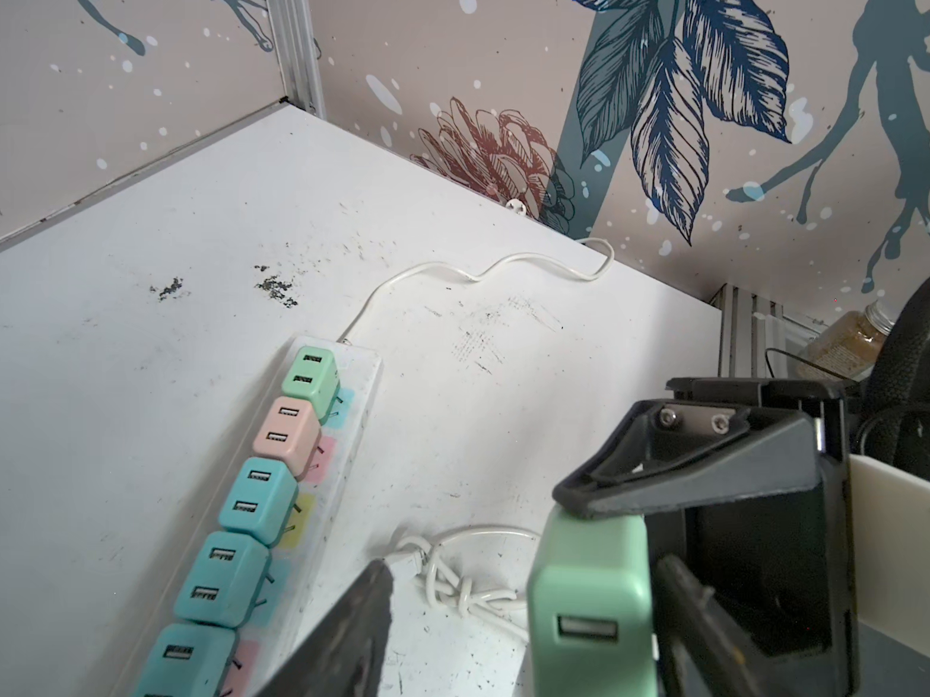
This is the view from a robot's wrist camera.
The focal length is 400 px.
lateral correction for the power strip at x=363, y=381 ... Left
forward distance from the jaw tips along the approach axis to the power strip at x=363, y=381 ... 241 millimetres
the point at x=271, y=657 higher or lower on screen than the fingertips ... Lower
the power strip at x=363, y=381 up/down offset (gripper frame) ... 95 millimetres down
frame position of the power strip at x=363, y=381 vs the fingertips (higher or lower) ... Higher
